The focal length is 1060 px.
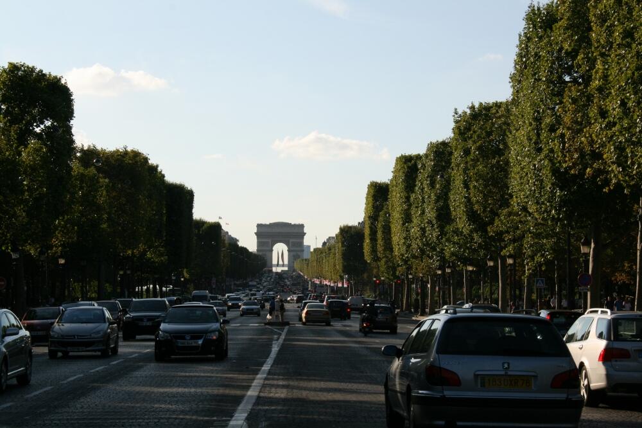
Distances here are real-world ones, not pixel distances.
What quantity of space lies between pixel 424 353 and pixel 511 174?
3537cm

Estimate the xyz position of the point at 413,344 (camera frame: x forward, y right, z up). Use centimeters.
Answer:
(1277, 111, -158)

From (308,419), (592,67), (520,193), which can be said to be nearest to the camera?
(308,419)

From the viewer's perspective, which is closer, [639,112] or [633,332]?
[633,332]

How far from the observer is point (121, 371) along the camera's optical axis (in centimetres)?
2489

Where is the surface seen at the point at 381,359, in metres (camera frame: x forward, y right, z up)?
(30.25, 1.72, -4.16)

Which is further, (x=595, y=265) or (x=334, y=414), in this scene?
(x=595, y=265)

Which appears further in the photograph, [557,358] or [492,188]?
[492,188]

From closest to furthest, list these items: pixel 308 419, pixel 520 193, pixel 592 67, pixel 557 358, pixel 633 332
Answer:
1. pixel 557 358
2. pixel 308 419
3. pixel 633 332
4. pixel 592 67
5. pixel 520 193

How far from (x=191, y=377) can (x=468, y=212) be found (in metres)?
39.6

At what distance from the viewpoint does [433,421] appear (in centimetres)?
1109

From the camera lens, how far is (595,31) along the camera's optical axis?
3238 cm

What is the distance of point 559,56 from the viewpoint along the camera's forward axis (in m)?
38.7

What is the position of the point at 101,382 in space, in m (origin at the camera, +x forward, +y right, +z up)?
(21.48, -4.46, -3.42)

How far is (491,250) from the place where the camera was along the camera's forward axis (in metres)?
60.9

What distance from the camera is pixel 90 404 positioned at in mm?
16938

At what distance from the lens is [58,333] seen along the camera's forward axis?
30812 millimetres

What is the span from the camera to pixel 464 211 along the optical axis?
2398 inches

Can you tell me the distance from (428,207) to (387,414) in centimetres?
6040

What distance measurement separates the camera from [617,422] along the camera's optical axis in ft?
50.5

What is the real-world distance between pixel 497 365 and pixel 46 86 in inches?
1997

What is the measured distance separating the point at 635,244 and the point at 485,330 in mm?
48451

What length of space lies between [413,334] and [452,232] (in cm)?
5398
